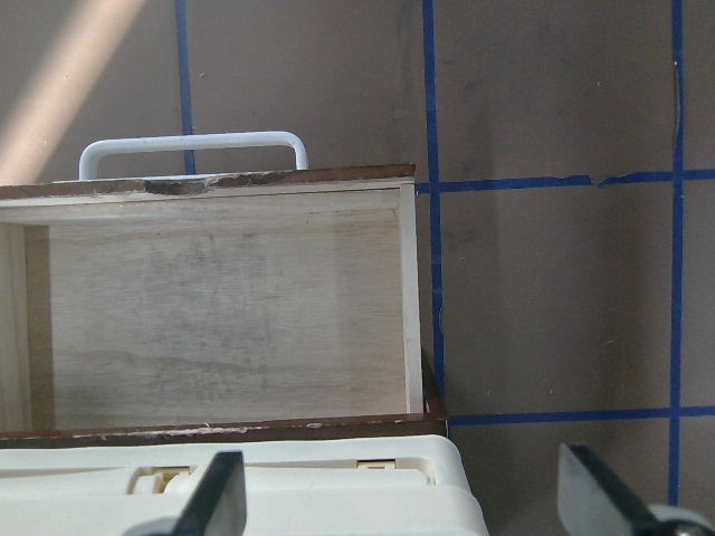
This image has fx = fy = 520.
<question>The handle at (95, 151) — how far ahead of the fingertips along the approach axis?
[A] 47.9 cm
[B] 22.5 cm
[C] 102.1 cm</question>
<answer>[B]</answer>
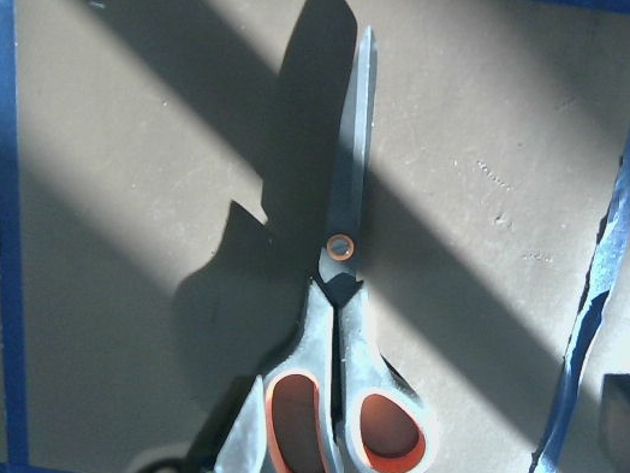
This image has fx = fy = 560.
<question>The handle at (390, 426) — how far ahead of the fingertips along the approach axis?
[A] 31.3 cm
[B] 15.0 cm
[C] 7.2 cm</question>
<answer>[C]</answer>
